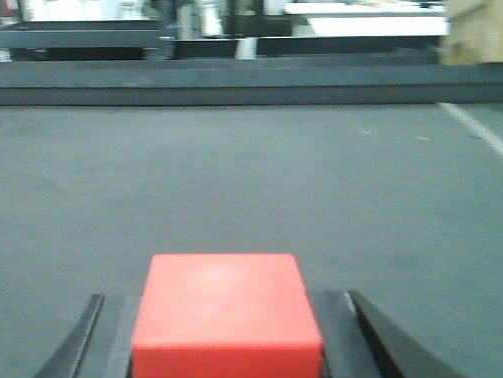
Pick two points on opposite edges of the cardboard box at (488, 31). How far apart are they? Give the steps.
Real span ~ 10.8 cm
Opposite edges: (488, 3), (490, 61)
Span in the image = sqrt((490 - 488)**2 + (61 - 3)**2) = 58 px
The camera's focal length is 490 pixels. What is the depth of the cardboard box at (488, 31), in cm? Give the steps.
Distance = focal length * real span / span in the image = 490 * 10.8 / 58 = 91.2 cm
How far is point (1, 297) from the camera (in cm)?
49.7
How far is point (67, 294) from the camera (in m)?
0.496
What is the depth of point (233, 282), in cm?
10.4
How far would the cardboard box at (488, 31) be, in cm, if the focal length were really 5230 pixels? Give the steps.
Distance = focal length * real span / span in the image = 5230 * 10.8 / 58 = 973.9 cm
